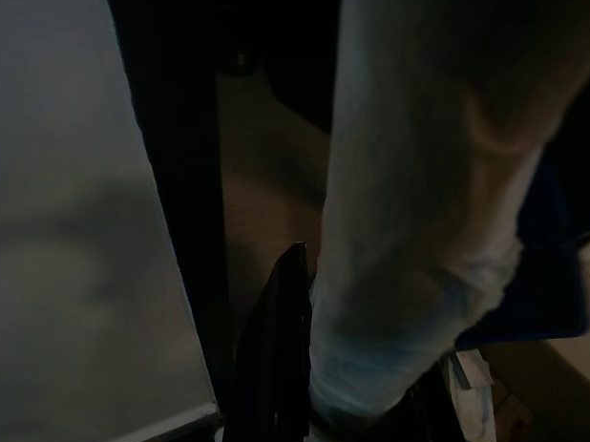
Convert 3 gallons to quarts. 12 quarts
How far from the camera would you say the spot near (413, 229) is? In centimetres, please. No need to be exact. Spell it out. five centimetres
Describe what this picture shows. A dim close-up shows a large, pale, wrinkled, soft-looking object beside dark pointed parts, with a flat grey surface on the left and something dark blue on the right.
Could you tell me how far apart the spot near (413, 229) and pixel (474, 174) really are? In centimetres, please. No need to be exact. Spell it out. one centimetre
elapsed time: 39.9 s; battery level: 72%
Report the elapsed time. 39.9 s
What distance separates pixel (474, 174) from the camera? In centimetres, please. No need to be exact. Spell it out. four centimetres
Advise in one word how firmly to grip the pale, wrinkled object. Gently
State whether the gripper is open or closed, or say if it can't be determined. Can't tell for sure
